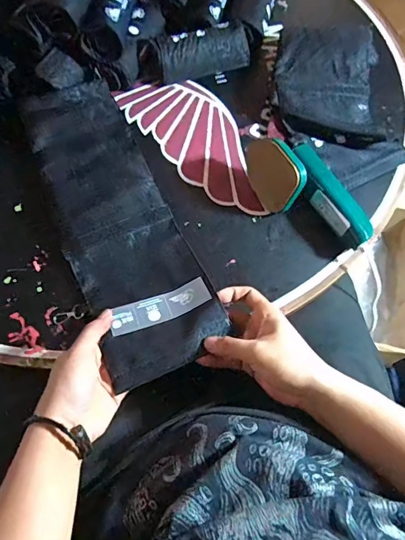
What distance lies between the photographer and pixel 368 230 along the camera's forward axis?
0.510 m

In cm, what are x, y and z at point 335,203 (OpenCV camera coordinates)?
(16.7, -8.4, 52.4)

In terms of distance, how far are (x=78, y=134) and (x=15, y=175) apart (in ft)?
0.336

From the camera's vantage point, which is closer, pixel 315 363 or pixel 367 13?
pixel 315 363

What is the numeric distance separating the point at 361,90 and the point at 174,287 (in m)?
0.412

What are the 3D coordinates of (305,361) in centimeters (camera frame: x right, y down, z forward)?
(10.0, 8.9, 40.5)

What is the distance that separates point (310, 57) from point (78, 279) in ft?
1.573

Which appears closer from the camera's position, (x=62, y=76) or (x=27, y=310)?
(x=27, y=310)

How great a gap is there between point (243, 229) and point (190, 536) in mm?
356

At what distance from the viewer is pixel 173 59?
62.8cm

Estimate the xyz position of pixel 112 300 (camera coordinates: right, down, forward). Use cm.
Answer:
(-10.6, 3.5, 49.0)

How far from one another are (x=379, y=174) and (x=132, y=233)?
1.171 ft

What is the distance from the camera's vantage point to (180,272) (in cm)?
50.2

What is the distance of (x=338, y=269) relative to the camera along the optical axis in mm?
528

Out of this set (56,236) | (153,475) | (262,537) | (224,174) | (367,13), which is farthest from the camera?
(367,13)

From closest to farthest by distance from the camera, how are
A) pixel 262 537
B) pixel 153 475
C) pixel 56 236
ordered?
pixel 262 537 < pixel 153 475 < pixel 56 236

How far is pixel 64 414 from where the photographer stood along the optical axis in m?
0.367

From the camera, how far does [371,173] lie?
0.590 m

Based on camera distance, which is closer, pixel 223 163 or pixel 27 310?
pixel 27 310

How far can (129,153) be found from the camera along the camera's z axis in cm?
58.9

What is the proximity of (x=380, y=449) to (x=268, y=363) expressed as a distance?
122 millimetres

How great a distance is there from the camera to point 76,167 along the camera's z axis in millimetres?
569

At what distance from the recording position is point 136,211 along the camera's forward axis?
53.8 centimetres
